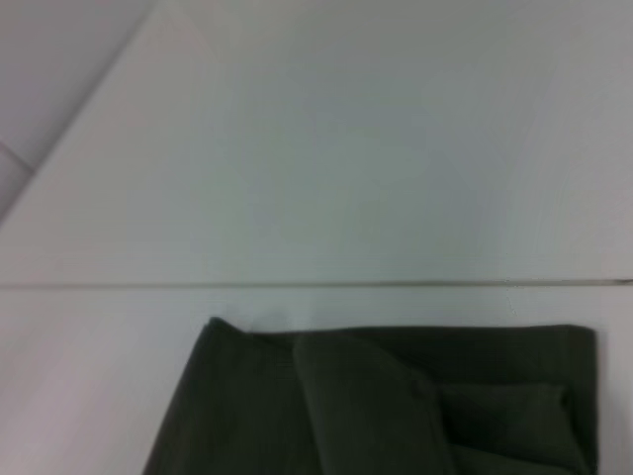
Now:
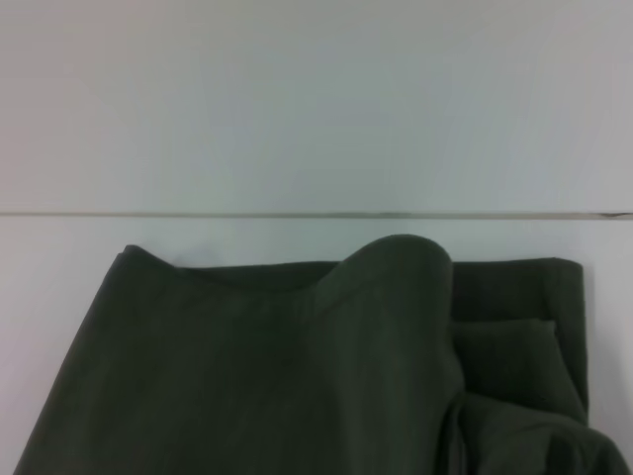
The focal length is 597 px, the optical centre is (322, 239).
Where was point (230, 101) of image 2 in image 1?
[295, 179]
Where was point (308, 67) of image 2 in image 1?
[360, 146]
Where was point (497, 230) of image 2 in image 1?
[522, 296]
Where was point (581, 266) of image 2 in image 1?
[594, 332]
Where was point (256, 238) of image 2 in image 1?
[317, 306]
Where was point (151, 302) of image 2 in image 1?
[230, 367]
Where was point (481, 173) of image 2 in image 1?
[509, 243]
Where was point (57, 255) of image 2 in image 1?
[158, 323]
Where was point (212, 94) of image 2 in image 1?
[279, 174]
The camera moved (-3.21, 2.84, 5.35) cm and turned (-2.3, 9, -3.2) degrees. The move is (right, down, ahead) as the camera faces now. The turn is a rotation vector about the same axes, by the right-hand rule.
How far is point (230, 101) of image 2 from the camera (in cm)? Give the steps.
Same point in image 1: (295, 179)
Lens distortion: small
Without the rotation = (295, 179) rotated by (2.3, -9, 3.2) degrees = (203, 149)
Disparity in y = 149 − 101 = 48 px
Pixels from centre = 149 − 239 = -90 px
Depth = (focal length × move down − pixels from centre × move ahead) / disparity = (597 × 2.84 − (-90) × 5.35) / 48 = (1695.48 − (-481.5)) / 48 = 2176.98 / 48 = 45.4 cm
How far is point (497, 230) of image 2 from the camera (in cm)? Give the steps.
Same point in image 1: (522, 296)
Lens distortion: small
Without the rotation = (522, 296) rotated by (2.3, -9, 3.2) degrees = (419, 278)
Disparity in x = 419 − 497 = -78 px
Pixels from centre = 419 − 322 = 97 px
Depth = (focal length × move right − pixels from centre × move ahead) / disparity = (597 × (-3.21) − 97 × 5.35) / (-78) = (-1916.37 − 518.95) / (-78) = -2435.32 / (-78) = 31.2 cm
